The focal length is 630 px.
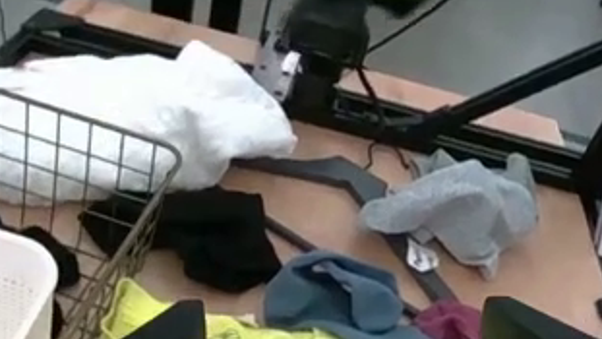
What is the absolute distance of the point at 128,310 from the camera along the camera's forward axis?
0.465 meters

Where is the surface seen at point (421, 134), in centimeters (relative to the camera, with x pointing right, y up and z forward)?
(15.0, 4.3, 80.1)

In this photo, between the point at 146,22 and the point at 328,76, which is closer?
the point at 328,76

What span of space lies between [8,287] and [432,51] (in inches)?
119.08

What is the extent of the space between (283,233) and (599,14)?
403.2 cm

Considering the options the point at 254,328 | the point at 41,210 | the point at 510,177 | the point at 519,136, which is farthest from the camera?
the point at 519,136

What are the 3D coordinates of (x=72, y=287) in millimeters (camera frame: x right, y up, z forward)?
(-198, -102, 530)

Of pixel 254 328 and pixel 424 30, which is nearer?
pixel 254 328

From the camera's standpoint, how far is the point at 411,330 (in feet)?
1.743

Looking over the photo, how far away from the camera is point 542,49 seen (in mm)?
3433

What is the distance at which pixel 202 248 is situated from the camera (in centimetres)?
55.4

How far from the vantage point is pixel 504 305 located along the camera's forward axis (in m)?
0.101

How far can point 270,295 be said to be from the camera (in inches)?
20.92

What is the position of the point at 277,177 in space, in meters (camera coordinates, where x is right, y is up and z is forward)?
(-0.027, -0.010, 0.708)

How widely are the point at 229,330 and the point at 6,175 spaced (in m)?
0.262

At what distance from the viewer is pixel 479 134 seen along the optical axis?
0.831 m

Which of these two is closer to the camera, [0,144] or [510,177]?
[0,144]

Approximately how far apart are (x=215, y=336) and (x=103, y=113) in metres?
0.261

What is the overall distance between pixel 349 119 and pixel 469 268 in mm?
250

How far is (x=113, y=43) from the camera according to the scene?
32.62 inches

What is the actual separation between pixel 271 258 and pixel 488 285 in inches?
9.20

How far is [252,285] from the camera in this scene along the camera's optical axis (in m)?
0.566

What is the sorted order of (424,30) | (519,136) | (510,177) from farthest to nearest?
(424,30)
(519,136)
(510,177)
